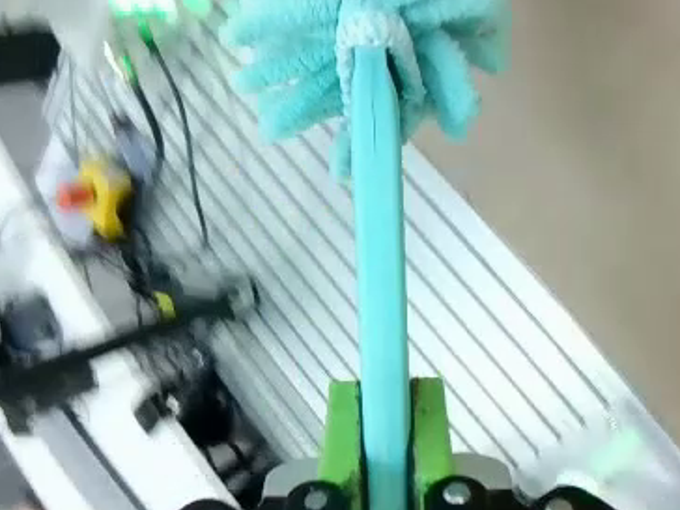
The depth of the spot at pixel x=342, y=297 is 684 mm.
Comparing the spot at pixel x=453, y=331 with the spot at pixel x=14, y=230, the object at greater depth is the spot at pixel x=14, y=230.
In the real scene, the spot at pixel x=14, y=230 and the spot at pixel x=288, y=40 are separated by 871 mm, point to point.
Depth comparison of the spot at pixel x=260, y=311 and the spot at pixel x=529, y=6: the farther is the spot at pixel x=260, y=311.
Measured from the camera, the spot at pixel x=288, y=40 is 129 mm away.
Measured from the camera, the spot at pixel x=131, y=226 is 865 mm away.
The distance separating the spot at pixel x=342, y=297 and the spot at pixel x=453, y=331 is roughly 127 mm.
